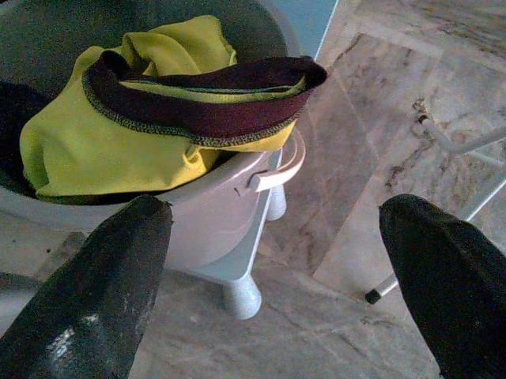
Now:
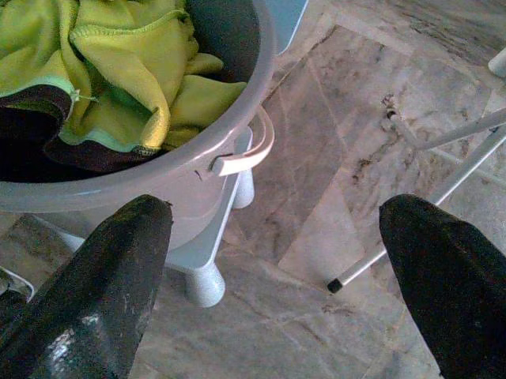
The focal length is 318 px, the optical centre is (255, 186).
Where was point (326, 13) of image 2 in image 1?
[349, 23]
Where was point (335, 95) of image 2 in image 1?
[363, 104]
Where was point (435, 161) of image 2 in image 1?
[473, 164]
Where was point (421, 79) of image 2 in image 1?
[453, 80]
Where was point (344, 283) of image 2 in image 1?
[382, 293]
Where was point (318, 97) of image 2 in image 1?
[345, 106]
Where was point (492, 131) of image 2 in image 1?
out of view
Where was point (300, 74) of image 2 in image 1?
[327, 85]
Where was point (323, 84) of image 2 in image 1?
[350, 93]
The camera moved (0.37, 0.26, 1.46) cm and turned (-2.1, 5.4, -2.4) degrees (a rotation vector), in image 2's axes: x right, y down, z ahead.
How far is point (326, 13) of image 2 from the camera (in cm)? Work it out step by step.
In image 1: (349, 23)
Lens distortion: small
With the camera's turn undone = (349, 23) rotated by (2.1, -5.4, 2.4) degrees = (326, 16)
Parallax in y = 16 - 13 = 3 px, too small to triangulate
Depth by eye ≈ 125.0 cm
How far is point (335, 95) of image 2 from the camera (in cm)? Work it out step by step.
In image 1: (363, 104)
Lens distortion: small
With the camera's turn undone = (363, 104) rotated by (2.1, -5.4, 2.4) degrees = (335, 98)
Parallax in y = 98 - 95 = 3 px, too small to triangulate
Depth by eye ≈ 106.1 cm
